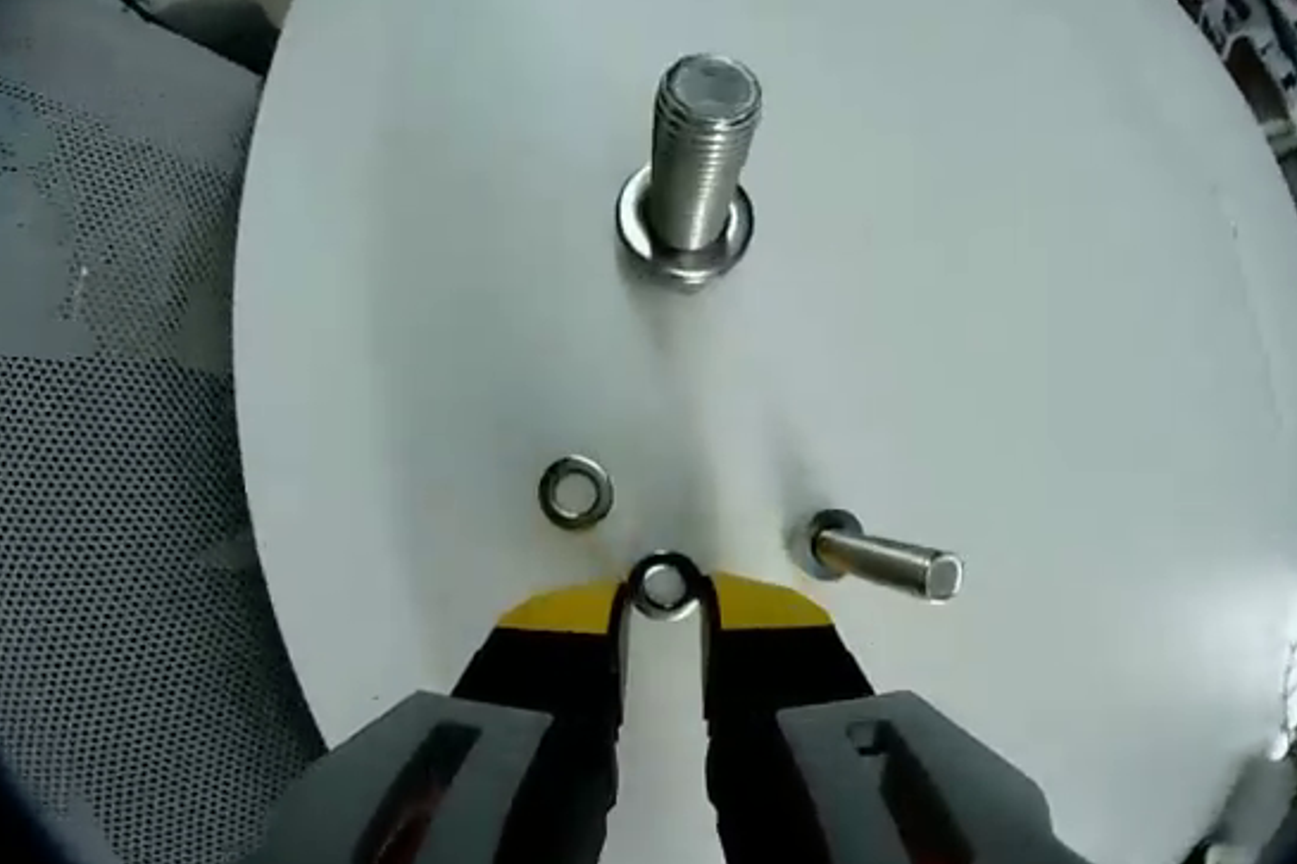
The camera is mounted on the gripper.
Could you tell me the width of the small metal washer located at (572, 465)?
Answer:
Probably around 2.0 cm.
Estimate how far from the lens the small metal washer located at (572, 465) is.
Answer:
The depth is 13.0 cm.
